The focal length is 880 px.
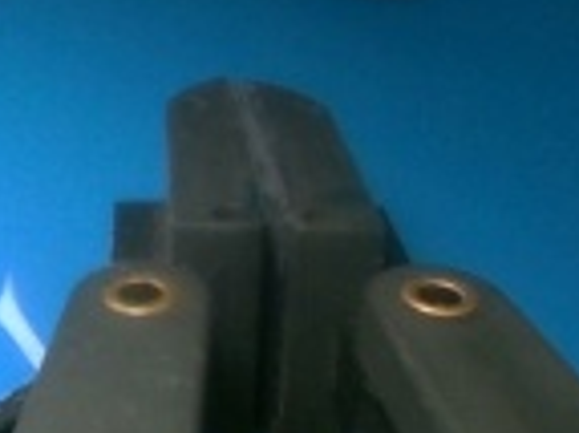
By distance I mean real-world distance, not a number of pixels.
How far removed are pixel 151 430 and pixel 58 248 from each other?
0.07 metres

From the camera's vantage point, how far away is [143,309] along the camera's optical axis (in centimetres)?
6.5

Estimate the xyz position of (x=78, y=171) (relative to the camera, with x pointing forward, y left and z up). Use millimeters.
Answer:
(123, 30, 6)

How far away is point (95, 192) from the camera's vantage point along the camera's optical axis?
120 millimetres

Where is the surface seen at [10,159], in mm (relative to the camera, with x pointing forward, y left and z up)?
(124, 41, 8)

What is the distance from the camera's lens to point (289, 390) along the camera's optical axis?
0.240 feet

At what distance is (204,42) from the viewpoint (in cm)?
14.0

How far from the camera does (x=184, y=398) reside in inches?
2.17

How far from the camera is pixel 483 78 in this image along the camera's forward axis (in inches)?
5.34

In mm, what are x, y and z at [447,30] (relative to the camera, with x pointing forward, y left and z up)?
(143, -25, 30)

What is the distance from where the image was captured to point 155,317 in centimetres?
6.3

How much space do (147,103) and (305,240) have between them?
0.07 metres

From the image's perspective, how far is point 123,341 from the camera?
0.06 metres

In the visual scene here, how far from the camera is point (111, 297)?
6.6 cm

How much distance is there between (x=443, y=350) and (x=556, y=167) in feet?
0.23

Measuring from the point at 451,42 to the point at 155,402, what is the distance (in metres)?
0.10
